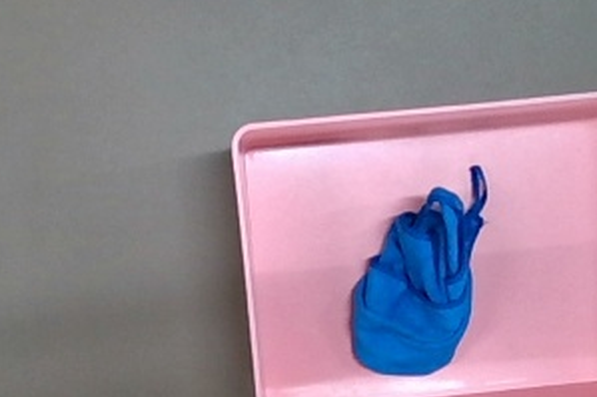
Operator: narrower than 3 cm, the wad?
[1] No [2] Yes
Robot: [1] No
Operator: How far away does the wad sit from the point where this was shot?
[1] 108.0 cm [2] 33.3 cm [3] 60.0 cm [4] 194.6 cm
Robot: [3] 60.0 cm
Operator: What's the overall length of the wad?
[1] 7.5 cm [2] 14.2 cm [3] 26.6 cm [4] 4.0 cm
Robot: [2] 14.2 cm
